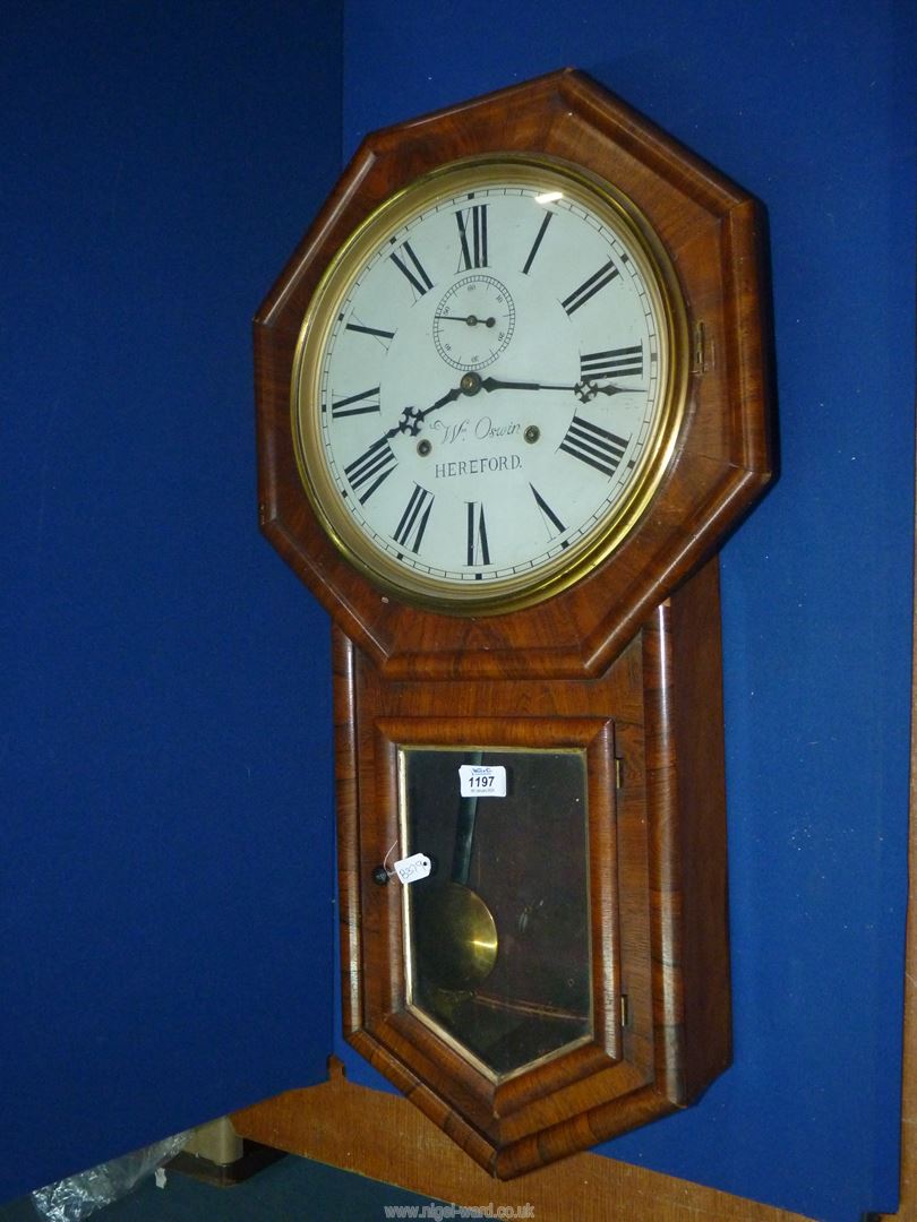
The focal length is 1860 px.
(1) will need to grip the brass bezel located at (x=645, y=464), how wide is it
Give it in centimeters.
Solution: For the brass bezel located at (x=645, y=464), the width is 33.6 centimeters.
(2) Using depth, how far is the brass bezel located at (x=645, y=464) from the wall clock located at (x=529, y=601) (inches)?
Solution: The direct distance between the brass bezel located at (x=645, y=464) and the wall clock located at (x=529, y=601) works out to 5.1 inches.
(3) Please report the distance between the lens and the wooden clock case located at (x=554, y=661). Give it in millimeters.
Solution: From the lens, the wooden clock case located at (x=554, y=661) is about 1300 millimeters away.
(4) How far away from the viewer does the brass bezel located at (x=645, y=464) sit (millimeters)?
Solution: The camera sees the brass bezel located at (x=645, y=464) at a depth of 1274 millimeters.
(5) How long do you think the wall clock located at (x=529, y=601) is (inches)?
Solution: At full length, the wall clock located at (x=529, y=601) measures close to 30.5 inches.
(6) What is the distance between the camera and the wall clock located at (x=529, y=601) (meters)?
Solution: Seen from the camera, the wall clock located at (x=529, y=601) lies at a depth of 1.313 meters.
